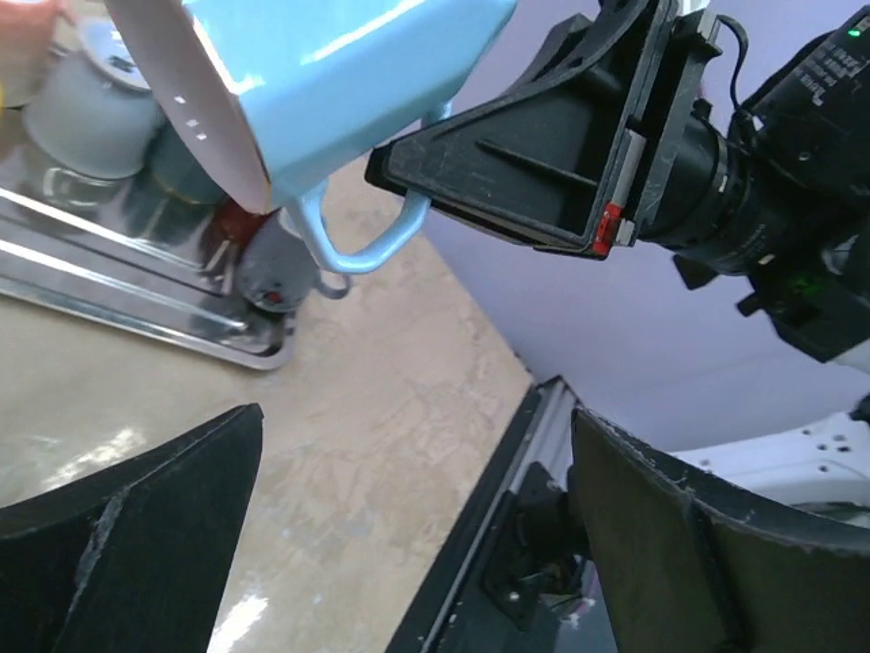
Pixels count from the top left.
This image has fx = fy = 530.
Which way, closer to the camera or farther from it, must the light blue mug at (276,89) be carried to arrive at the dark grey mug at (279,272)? farther
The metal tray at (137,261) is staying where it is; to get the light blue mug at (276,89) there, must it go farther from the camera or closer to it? farther
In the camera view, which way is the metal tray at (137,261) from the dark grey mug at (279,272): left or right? left
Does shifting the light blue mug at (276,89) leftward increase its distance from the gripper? yes
